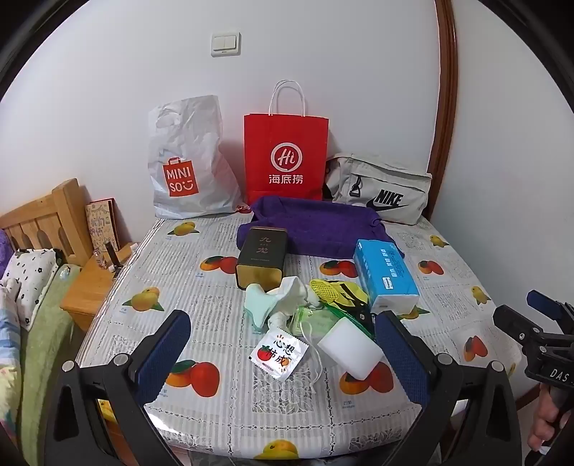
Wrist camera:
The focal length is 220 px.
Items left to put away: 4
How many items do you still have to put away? 4 items
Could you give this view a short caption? Bags and packs on a fruit-print cloth
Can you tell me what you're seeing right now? I see a fruit-patterned cloth spread over a surface holding several bags, cloths and small packs against a pale wall, with black gripper parts at the edges of my view.
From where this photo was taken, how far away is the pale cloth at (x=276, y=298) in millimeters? 300 mm.
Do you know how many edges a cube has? 12 edges
